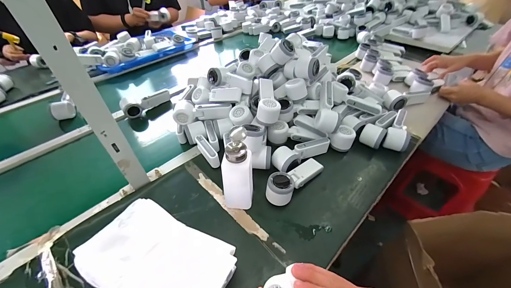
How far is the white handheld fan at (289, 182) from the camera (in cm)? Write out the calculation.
Endpoints: (267, 201), (312, 158)
Actual size: about 14.6 cm
Apparent size = sqrt((312 - 267)^2 + (201 - 158)^2) = 62 px
Focal length: about 230 px
Distance = focal length * actual size / apparent size = 230 * 14.6 / 62 = 54.2 cm
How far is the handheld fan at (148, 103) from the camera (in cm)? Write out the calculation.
Endpoints: (120, 108), (170, 97)
Actual size: about 17.8 cm
Apparent size = sqrt((170 - 120)^2 + (108 - 97)^2) = 51 px
Distance = focal length * actual size / apparent size = 230 * 17.8 / 51 = 80.3 cm
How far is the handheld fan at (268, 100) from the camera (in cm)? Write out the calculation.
Endpoints: (270, 79), (266, 125)
Actual size: about 12.9 cm
Apparent size = sqrt((270 - 266)^2 + (125 - 79)^2) = 46 px
Distance = focal length * actual size / apparent size = 230 * 12.9 / 46 = 64.5 cm
